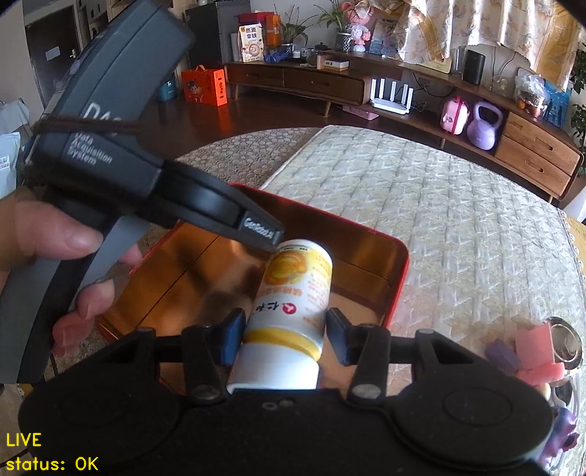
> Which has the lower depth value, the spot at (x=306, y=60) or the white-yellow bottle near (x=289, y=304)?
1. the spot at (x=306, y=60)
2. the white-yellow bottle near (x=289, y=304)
2
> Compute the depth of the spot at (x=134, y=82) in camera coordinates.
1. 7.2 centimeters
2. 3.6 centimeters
1
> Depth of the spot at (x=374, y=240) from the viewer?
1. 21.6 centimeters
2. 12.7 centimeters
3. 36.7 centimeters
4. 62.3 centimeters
1
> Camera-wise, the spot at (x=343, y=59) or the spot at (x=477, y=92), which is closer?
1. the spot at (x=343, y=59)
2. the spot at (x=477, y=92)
2
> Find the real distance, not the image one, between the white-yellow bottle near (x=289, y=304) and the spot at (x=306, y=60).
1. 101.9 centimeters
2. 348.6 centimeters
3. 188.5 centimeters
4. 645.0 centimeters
3
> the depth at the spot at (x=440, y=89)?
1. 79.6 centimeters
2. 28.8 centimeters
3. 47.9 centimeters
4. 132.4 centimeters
4
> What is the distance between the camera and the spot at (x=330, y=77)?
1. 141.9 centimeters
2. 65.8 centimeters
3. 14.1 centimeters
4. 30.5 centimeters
1
